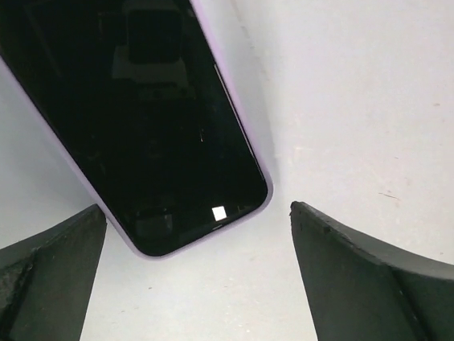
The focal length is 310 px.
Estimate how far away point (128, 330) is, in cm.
18.5
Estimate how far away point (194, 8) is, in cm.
12.0
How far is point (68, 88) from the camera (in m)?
0.12
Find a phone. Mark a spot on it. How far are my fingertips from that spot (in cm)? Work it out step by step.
Where the fingertips would meet: pixel (197, 211), depth ≈ 14.9 cm
Phone: pixel (115, 60), depth ≈ 11.9 cm
Ahead = object depth - fingertip depth = 11.9 - 14.9 = -3.0 cm
Right of the fingertips ≈ -3.1 cm
Down from the fingertips ≈ -6.1 cm
Distance = √(ahead² + right² + down²) = √((-3.0)² + (-3.1)² + (-6.1)²) = 7.5 cm
